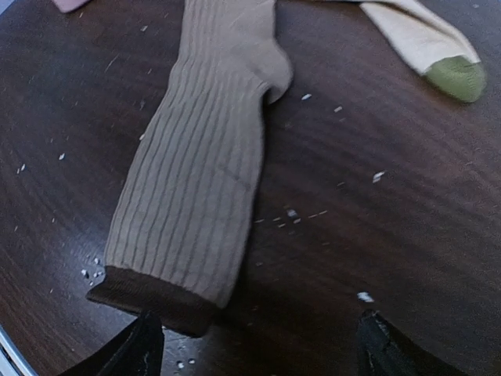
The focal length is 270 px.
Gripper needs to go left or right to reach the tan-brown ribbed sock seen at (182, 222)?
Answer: left
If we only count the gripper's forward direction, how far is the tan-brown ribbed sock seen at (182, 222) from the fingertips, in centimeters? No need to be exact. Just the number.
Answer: 6
